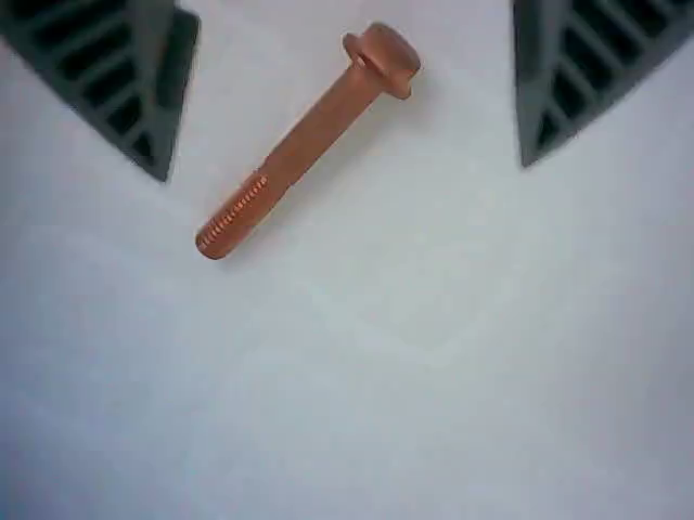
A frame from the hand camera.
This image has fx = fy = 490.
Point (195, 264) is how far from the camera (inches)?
9.6 in

